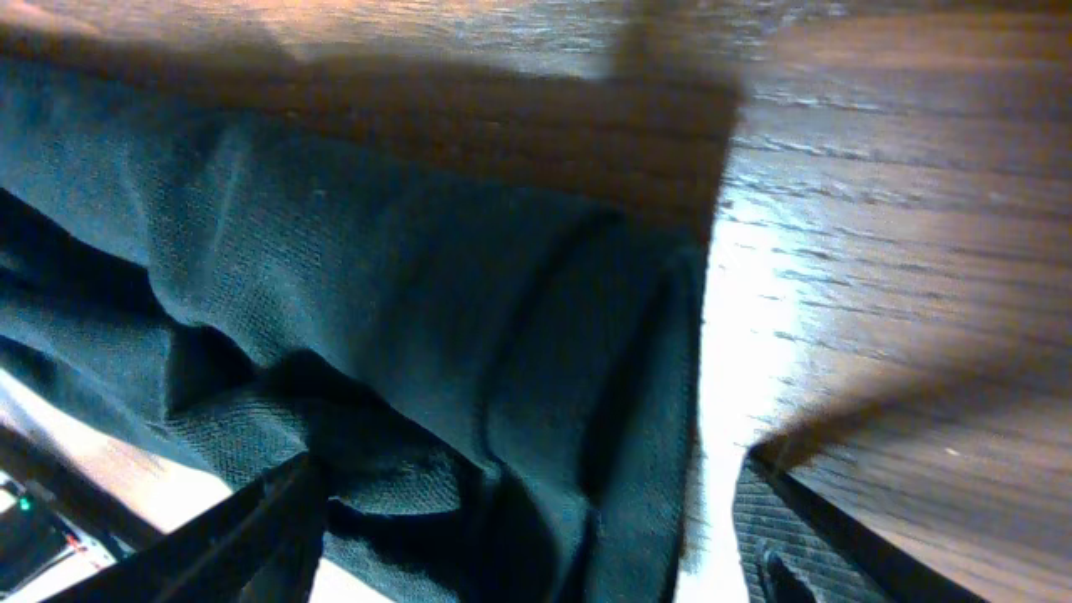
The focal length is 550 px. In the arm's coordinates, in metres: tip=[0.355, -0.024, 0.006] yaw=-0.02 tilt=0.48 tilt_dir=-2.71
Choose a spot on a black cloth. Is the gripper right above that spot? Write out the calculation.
Black cloth: at (285, 293)
Spot straight below the gripper: (573, 419)
Gap right in the picture ≈ -0.045 m
Gap up in the picture ≈ 0.031 m
Picture right, in the arm's axes = (cos(yaw), sin(yaw)) = (cos(-0.02), sin(-0.02)) = (1.000, -0.020)
Picture up, in the arm's axes = (-sin(yaw), cos(yaw)) = (0.020, 1.000)
Move = gap right × picture right + gap up × picture up = -0.045 × (1.000, -0.020) + 0.031 × (0.020, 1.000) = (-0.044, 0.032) m
New position = tip + move = (0.355, -0.024) + (-0.044, 0.032) = (0.311, 0.008) m
Length of the move = √((-0.044)² + 0.032²) = 0.054 m
Lined up (within 0.02 m)? 0.054 ≥ 0.02, so no
